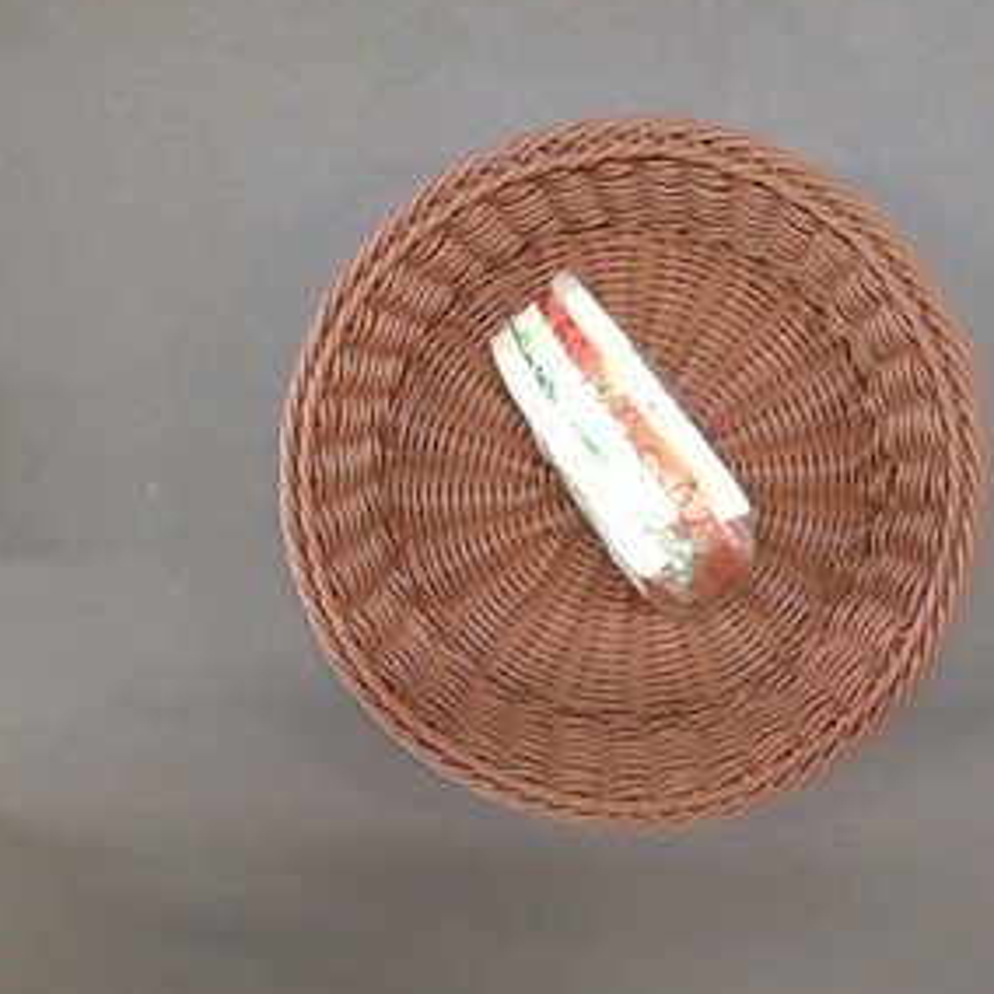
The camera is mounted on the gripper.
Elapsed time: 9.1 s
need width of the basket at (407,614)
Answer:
approx. 292 millimetres
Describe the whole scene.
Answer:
A brown wicker basket sits on a plain grey surface, seen from above. Inside it lies a single wrapped item that looks like a sandwich, with white, red and green layers. The rest of the surface is empty.
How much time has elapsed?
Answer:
9.1 s
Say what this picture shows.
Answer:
The picture shows what looks like a wrapped sandwich lying in a brown woven basket on a grey surface.
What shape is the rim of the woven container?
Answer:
Round
